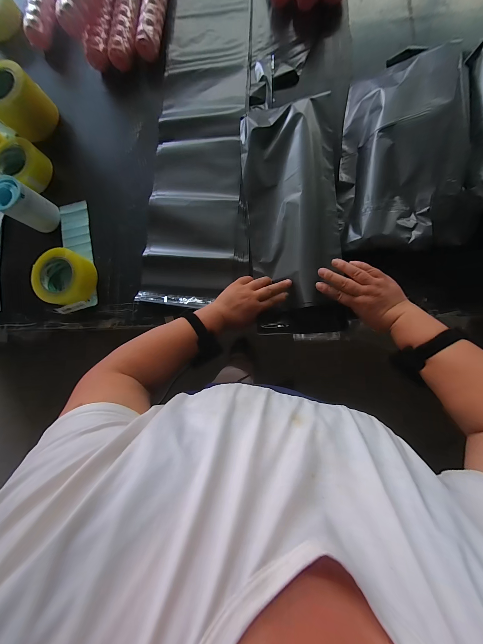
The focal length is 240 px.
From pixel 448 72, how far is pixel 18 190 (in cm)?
85.4

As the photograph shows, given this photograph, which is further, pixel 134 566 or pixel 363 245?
pixel 363 245

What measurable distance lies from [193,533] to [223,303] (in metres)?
0.347

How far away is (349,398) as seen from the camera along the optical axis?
1.027 meters

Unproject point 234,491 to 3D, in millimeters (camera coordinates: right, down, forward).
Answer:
(-5, 123, 172)

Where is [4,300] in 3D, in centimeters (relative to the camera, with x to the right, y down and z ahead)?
(-60.0, -5.3, 60.5)

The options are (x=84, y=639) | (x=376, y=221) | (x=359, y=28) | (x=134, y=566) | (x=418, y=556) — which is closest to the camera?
(x=84, y=639)

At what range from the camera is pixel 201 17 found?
2.026 feet

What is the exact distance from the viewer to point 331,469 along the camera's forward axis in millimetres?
214

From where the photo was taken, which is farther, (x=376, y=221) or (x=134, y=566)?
(x=376, y=221)

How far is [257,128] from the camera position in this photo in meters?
0.510

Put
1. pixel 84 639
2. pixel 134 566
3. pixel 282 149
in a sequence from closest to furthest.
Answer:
pixel 84 639, pixel 134 566, pixel 282 149

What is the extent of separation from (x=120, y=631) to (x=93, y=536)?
0.137ft

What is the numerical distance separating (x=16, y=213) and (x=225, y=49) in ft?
2.088

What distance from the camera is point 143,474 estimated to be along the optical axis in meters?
0.167

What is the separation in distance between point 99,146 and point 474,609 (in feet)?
3.007

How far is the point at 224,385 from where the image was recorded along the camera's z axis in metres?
0.292

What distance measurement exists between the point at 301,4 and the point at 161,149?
0.480 m

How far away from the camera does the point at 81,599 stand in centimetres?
11.5

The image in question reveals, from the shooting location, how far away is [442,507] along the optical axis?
187 millimetres

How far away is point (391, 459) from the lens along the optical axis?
0.740ft

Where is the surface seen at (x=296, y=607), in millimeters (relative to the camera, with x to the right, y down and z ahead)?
(30, 158, 132)

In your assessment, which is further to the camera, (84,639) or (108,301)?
(108,301)
